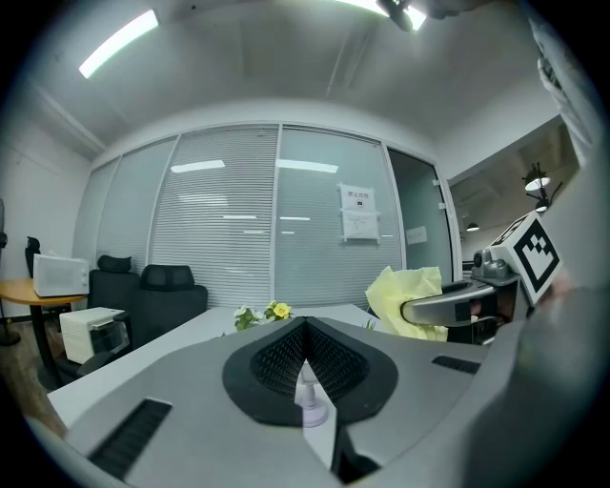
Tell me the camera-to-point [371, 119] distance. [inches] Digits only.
53.4
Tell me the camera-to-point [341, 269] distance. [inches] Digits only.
42.3
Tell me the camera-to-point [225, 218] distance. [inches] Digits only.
39.3
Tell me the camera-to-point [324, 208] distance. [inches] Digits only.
43.9
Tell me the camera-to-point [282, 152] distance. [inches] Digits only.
44.9
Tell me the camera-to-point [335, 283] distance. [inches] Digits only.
41.6
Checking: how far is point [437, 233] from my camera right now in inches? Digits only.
57.9
